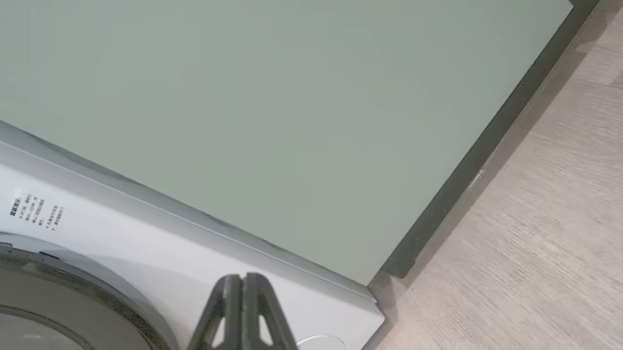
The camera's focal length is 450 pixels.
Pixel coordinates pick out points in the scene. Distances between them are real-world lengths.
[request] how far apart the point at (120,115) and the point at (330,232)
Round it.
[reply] About 30 cm
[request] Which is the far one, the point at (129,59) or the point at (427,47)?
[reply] The point at (427,47)
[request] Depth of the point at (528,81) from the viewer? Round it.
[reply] About 64 cm
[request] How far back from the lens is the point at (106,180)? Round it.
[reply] About 47 cm
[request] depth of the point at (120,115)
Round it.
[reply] About 45 cm
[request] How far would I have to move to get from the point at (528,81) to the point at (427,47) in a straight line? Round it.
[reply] About 17 cm
